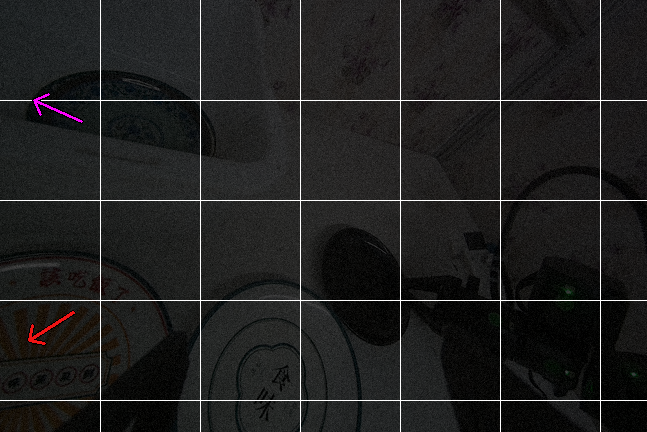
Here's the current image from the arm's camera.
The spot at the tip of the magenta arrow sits 0.262 m from the camera.
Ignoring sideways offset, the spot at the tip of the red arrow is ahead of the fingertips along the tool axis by 0.063 m.
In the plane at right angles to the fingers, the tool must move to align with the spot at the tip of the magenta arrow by 0.279 m left and 0.048 m up.
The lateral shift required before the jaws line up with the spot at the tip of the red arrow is 0.202 m left.
